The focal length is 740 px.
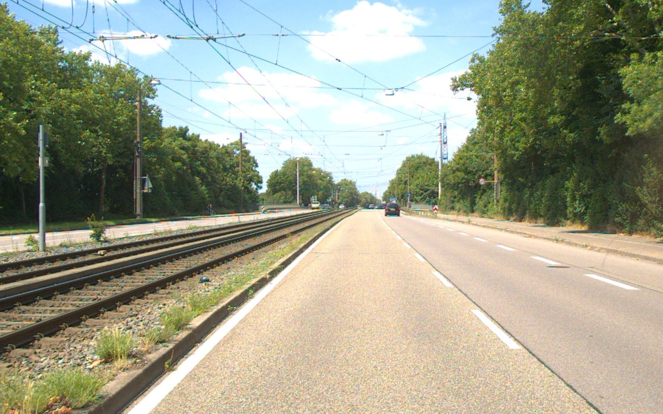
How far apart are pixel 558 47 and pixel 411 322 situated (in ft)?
88.1

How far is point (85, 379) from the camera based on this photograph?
5221 mm

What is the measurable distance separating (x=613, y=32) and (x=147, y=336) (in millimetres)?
32910

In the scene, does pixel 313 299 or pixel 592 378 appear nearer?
pixel 592 378

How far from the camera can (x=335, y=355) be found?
7463mm

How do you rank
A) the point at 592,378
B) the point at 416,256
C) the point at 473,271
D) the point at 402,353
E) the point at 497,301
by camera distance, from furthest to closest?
the point at 416,256 → the point at 473,271 → the point at 497,301 → the point at 402,353 → the point at 592,378

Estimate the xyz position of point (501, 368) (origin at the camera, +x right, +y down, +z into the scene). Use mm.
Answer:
(1586, 1438, 6883)

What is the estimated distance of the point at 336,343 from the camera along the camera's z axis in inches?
323

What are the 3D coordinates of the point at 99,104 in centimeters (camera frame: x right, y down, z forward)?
(-1958, -825, 6430)

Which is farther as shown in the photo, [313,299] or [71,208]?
[71,208]

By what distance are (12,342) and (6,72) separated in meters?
45.2

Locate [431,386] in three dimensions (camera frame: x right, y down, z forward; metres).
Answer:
(0.84, 1.43, 6.20)

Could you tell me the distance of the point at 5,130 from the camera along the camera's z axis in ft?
160

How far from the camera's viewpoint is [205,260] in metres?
20.5

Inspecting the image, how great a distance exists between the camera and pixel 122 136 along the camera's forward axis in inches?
2886

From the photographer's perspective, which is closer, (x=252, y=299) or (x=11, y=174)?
(x=252, y=299)

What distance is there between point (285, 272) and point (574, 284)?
611 cm

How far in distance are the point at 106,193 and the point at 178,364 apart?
237 feet

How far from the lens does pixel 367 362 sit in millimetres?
7170

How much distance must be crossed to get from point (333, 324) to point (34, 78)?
55.8 metres

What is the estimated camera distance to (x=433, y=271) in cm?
1643

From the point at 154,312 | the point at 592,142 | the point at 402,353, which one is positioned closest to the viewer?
the point at 402,353

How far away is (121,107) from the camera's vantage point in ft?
233
